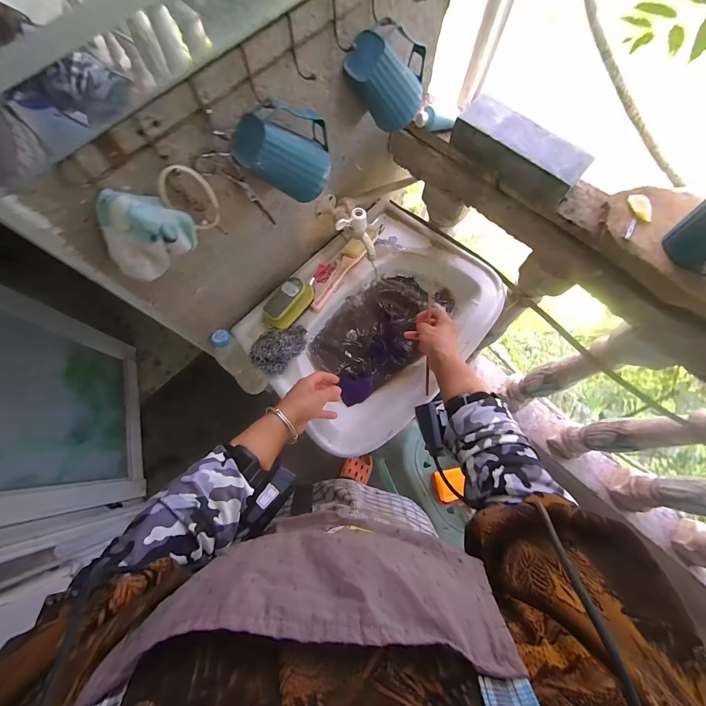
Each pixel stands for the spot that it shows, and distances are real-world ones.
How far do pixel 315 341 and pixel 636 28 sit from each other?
105.2 centimetres

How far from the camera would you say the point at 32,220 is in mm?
281

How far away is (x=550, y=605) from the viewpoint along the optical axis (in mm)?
203

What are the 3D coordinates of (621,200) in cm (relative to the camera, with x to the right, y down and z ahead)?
(37.5, -21.3, 45.1)

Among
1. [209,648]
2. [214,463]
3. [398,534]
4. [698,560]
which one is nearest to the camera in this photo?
[209,648]

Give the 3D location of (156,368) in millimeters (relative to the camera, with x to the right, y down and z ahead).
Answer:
(-835, 66, 1371)

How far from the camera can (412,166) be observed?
609mm

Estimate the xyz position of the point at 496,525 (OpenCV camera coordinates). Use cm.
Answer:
(12.1, 14.6, 27.3)

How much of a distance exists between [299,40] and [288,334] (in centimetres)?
40.1

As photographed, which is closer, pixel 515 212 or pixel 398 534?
pixel 398 534

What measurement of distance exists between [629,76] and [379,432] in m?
1.107

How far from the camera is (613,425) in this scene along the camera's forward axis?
2.590 feet

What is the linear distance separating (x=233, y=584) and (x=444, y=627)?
0.125 metres

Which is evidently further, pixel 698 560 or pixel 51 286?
pixel 51 286

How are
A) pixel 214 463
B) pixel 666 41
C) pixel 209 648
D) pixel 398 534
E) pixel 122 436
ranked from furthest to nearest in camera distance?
pixel 122 436, pixel 666 41, pixel 214 463, pixel 398 534, pixel 209 648

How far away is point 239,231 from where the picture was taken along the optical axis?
47.6cm

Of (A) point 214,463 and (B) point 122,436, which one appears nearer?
(A) point 214,463

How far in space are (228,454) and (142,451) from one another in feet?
3.796

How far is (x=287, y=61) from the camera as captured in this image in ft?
1.132

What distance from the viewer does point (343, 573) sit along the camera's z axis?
0.682ft

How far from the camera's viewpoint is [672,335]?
1.644 feet

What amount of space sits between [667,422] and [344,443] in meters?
0.656

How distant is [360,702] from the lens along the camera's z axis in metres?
0.158
